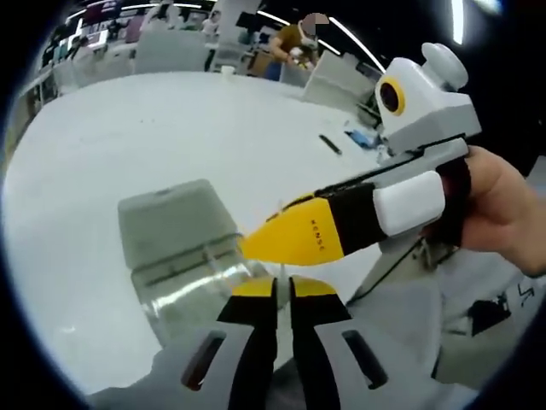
Which is closest to the camera between the point at (242, 170) and the dark pen at (330, 144)?

the point at (242, 170)

Which sits further from the lens, the point at (323, 131) or the point at (179, 108)?

the point at (323, 131)

From the camera's point of view, which is nearer: the point at (286, 196) or the point at (268, 295)?

the point at (268, 295)

